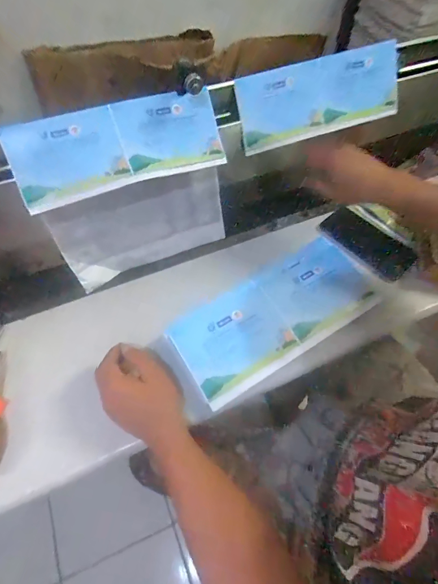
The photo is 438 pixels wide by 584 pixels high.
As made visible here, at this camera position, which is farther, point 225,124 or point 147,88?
point 147,88

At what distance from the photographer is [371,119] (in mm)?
620

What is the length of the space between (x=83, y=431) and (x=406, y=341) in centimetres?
48.8

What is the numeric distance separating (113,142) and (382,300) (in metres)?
0.464

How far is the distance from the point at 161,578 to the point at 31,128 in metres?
1.117

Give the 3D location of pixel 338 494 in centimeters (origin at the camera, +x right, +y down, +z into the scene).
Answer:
(14.6, 24.7, 41.7)

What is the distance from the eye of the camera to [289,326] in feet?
1.590

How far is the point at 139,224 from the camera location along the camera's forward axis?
58.5 centimetres

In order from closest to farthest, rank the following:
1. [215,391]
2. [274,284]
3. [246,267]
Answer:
[215,391] → [274,284] → [246,267]

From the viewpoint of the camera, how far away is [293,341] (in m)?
0.477

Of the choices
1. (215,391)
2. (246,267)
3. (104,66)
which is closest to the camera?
(215,391)

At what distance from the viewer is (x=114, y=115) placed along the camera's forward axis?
1.571 feet

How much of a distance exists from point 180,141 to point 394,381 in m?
0.498

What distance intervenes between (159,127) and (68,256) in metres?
0.255

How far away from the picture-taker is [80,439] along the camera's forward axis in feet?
1.403

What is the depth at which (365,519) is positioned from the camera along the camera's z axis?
0.339 metres

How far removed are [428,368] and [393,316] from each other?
0.094 metres

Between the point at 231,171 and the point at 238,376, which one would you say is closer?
the point at 238,376

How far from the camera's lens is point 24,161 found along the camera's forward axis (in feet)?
1.530

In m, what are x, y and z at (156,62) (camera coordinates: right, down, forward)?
(-0.155, -0.567, 0.838)

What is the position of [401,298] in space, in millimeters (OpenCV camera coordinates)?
(295, 10, 550)

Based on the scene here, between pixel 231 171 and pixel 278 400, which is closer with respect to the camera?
pixel 278 400

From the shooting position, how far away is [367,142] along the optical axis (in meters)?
0.671
